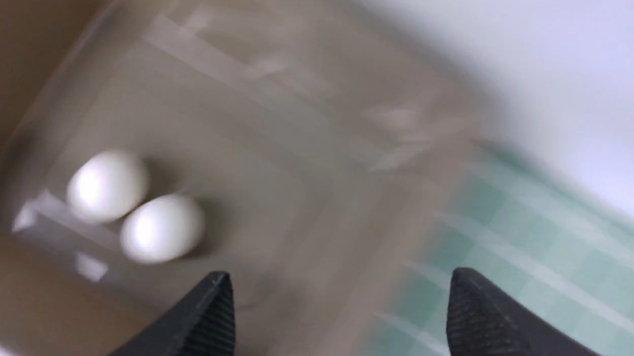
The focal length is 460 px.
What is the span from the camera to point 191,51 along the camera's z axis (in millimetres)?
300

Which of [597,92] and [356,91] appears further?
[356,91]

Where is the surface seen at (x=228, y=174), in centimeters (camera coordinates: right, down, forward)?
(-5.7, -0.2, 29.6)

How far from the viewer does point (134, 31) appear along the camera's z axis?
30.1 centimetres

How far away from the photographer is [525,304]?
29.0 centimetres

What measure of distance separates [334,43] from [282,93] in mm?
47

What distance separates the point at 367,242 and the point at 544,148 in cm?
12.8

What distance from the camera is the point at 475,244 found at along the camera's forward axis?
11.51 inches

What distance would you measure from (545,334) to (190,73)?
10.48 inches

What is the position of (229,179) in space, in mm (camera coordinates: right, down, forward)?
(-56, 1, 296)

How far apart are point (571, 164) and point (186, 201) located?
24.2 centimetres

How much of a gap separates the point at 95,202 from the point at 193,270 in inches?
2.78

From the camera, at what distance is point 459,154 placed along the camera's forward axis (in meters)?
0.290

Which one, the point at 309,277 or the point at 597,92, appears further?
the point at 309,277

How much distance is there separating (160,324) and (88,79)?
25.9 centimetres

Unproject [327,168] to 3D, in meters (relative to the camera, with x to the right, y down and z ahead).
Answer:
(0.007, -0.006, 0.295)

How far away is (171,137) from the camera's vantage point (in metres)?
0.298

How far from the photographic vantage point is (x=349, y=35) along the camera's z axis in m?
0.299

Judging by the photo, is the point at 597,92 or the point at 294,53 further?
the point at 294,53

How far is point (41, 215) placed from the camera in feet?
0.974

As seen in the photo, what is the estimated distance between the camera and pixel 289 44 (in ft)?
0.981
